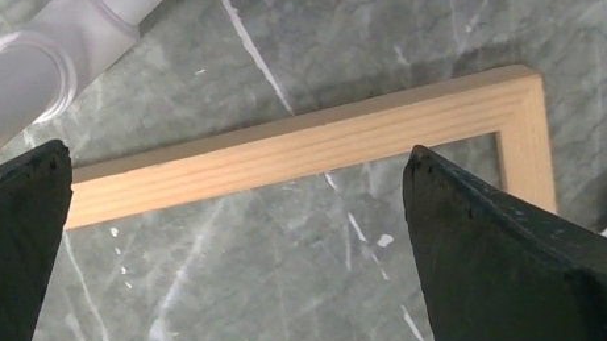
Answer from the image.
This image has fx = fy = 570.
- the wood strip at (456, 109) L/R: right
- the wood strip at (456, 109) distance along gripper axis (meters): 0.059
